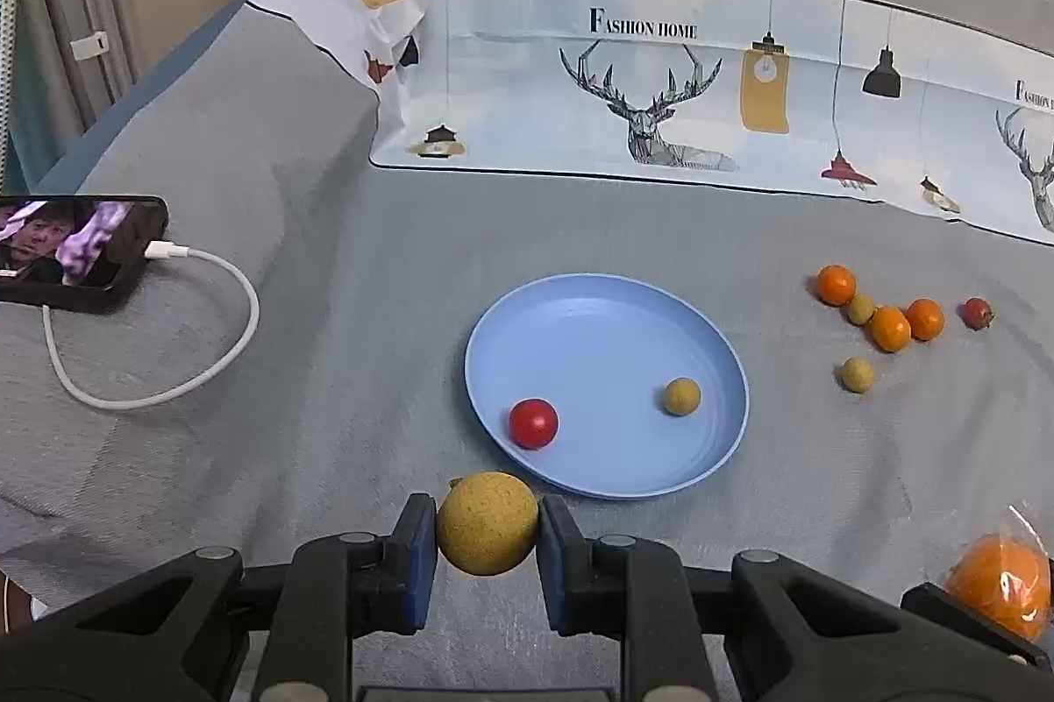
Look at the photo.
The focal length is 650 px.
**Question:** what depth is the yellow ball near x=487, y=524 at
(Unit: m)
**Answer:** ~0.129 meters

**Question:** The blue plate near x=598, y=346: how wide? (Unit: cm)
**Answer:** ~19.7 centimeters

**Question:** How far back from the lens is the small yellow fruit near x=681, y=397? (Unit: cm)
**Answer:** ~43.1 centimeters

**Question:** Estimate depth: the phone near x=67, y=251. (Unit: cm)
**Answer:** ~27.9 centimeters

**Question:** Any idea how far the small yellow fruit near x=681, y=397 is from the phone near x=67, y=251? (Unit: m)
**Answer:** ~0.386 meters

